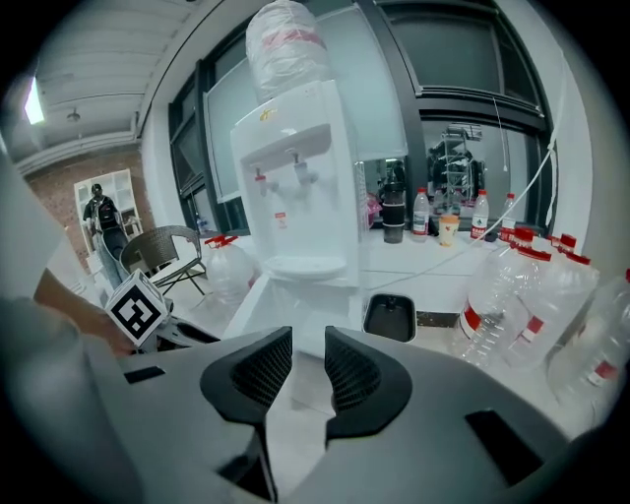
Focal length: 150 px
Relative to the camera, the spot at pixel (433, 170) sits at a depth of twenty-three inches.
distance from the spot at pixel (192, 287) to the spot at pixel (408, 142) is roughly seventy-nine inches
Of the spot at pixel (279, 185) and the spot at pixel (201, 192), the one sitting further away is the spot at pixel (201, 192).
